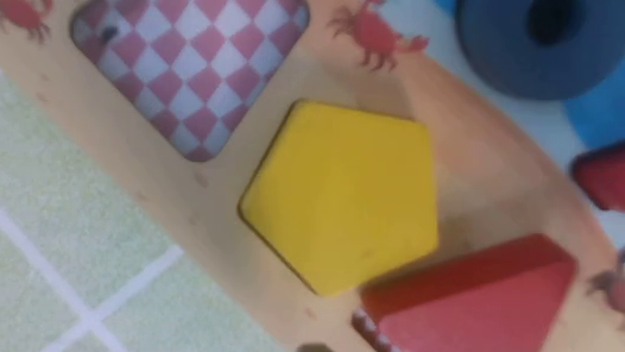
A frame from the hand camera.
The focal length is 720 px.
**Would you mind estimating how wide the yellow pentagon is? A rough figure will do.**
Somewhere near 36 mm.

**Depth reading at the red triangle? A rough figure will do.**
It's roughly 137 mm from the lens.

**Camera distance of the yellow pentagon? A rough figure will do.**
Around 135 mm.

